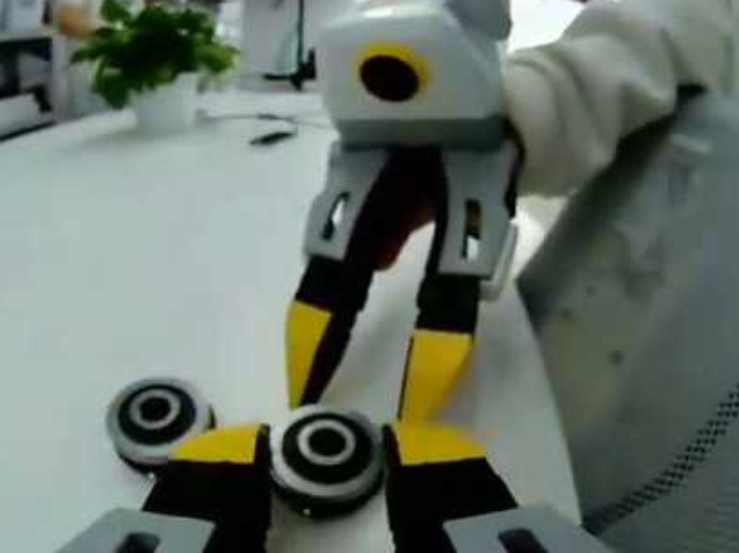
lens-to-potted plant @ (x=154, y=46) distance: 54.0 centimetres
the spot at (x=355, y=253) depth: 16.8 centimetres
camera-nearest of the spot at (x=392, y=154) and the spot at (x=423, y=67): the spot at (x=423, y=67)
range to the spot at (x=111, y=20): 52.1 centimetres
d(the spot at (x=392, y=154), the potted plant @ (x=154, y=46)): 66.4 centimetres
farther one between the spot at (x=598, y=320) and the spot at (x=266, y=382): the spot at (x=598, y=320)
